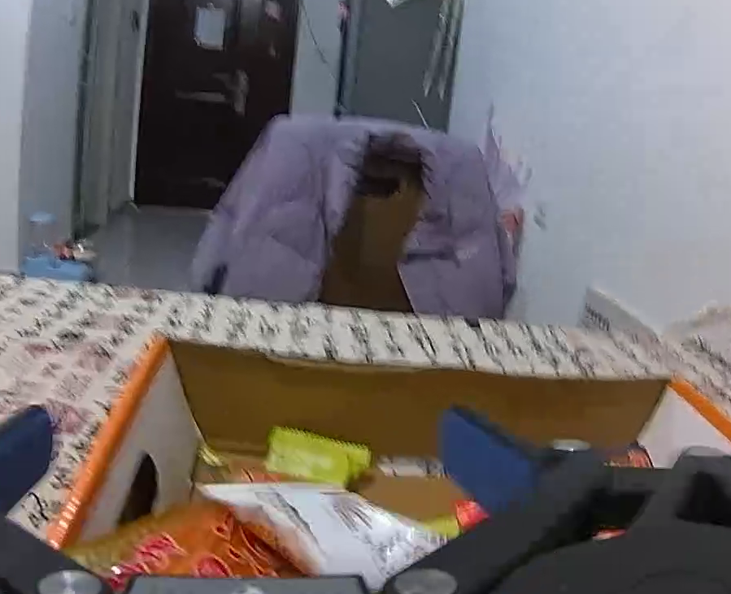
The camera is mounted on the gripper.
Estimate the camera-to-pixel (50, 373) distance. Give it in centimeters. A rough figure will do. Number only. 38
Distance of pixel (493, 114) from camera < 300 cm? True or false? true
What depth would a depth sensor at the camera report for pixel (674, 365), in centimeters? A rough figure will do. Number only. 60
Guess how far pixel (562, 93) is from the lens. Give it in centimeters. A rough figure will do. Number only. 177
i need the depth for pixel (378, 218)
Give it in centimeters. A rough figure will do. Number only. 115
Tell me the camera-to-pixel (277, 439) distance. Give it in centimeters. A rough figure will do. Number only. 32
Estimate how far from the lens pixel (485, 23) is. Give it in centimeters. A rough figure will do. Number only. 244
